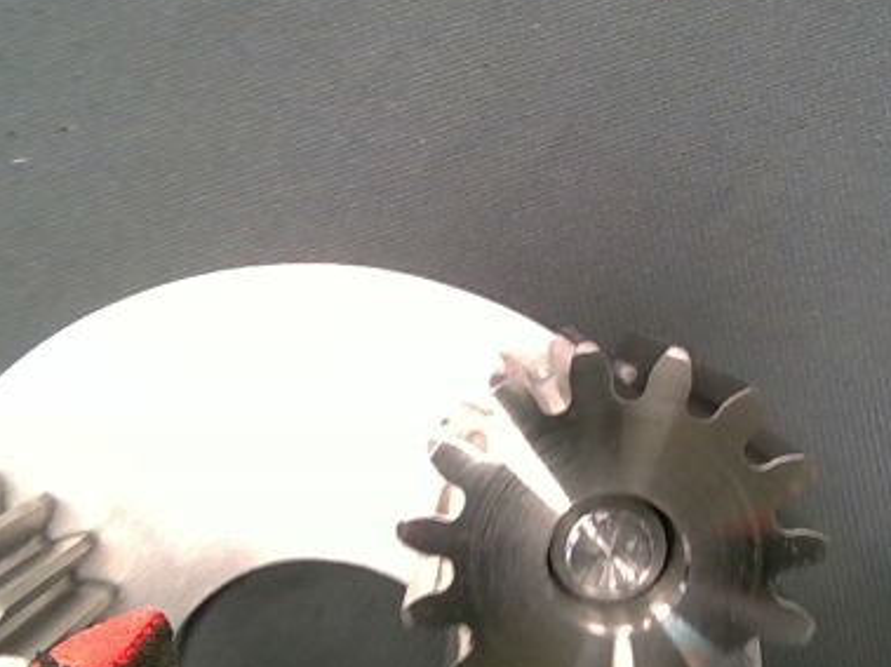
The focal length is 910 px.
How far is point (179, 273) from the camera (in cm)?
13.5
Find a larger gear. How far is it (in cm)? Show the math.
Pixel: (614, 546)
Edge pixels: (446, 433), (756, 650)
Size in pixels = √((756 − 446)² + (650 − 433)²) = 378 px
True size ≈ 4.5 cm
Distance from the camera = focal length × true size / size in pixels = 910 × 4.5 / 378 = 10.8 cm
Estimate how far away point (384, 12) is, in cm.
13.2
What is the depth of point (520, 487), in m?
0.102
